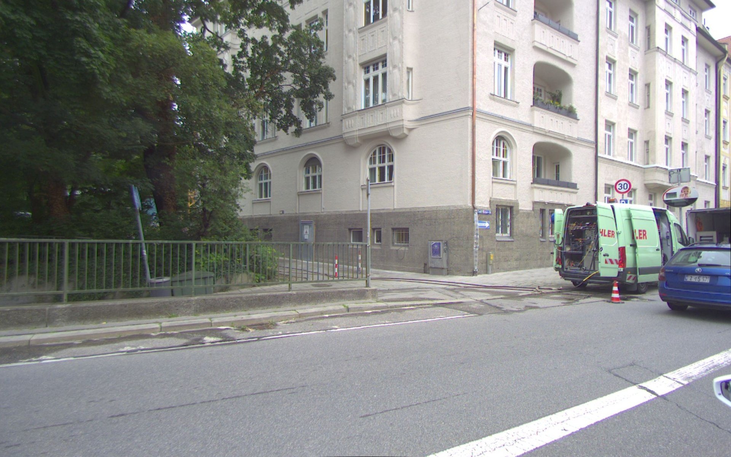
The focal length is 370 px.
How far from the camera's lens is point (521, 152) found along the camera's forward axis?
17.6 metres

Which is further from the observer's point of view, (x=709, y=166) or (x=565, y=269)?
(x=709, y=166)

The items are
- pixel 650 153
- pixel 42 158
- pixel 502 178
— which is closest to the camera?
pixel 42 158

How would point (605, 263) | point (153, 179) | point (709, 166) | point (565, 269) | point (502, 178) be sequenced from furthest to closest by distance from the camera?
point (709, 166) → point (502, 178) → point (153, 179) → point (565, 269) → point (605, 263)

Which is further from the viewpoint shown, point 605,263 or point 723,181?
point 723,181

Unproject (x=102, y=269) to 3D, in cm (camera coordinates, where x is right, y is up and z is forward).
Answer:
(-798, -111, 1129)

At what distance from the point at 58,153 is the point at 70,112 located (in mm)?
1663

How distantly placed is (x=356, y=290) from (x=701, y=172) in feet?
119

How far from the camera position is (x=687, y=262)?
7.19 meters

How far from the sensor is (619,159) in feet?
74.3

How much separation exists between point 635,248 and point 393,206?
972 cm

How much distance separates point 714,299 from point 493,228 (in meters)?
10.00

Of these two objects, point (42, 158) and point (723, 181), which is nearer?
point (42, 158)

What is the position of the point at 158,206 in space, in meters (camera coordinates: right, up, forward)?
(-8.61, 0.97, 15.39)

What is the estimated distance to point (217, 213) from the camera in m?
12.9

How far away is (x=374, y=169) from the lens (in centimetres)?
1901

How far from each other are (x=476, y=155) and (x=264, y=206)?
14300 millimetres

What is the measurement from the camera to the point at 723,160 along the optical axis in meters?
33.3

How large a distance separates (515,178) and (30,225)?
18.2 metres

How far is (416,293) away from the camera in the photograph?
387 inches

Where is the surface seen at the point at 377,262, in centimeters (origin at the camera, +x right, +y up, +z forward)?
(44, -144, 1832)

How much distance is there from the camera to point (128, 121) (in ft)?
33.0

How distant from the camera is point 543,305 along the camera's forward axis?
26.9 ft
